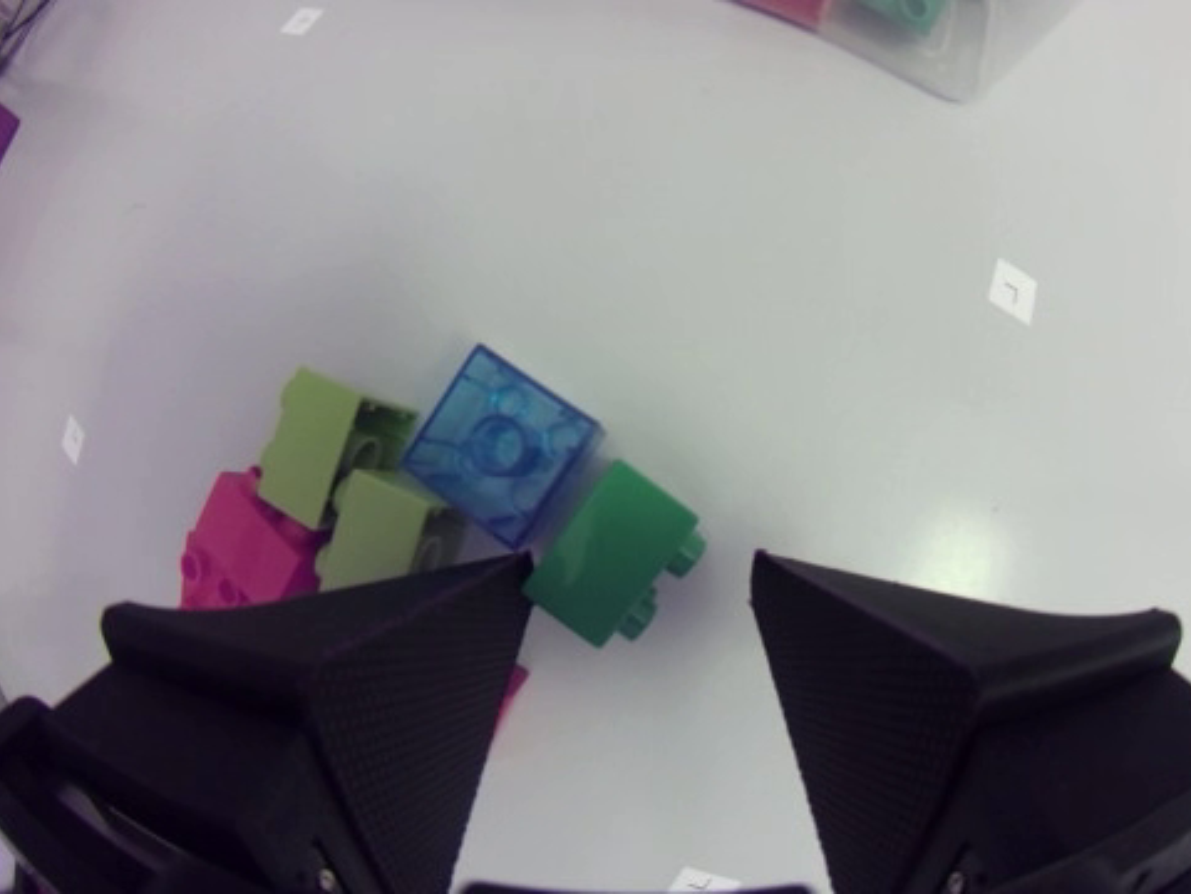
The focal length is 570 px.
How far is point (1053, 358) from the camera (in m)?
0.134
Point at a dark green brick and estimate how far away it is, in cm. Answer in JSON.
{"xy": [619, 552], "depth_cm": 10.8}
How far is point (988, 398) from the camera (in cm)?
13.3
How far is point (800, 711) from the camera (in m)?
0.091
